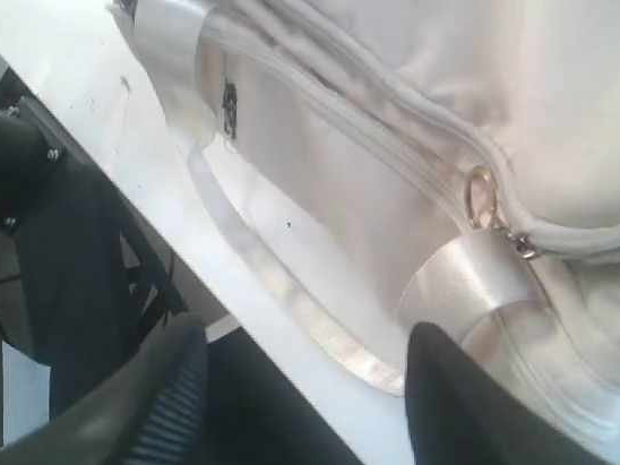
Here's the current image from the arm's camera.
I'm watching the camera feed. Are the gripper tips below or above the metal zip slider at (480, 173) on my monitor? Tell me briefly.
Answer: The gripper tips appear below the metal zip slider at (480, 173) in the image.
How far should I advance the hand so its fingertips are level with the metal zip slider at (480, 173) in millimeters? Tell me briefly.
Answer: Something like 127 mm.
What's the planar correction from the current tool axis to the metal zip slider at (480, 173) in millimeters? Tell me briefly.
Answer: About 75 mm to the right and 4 mm up.
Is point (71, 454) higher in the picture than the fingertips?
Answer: No.
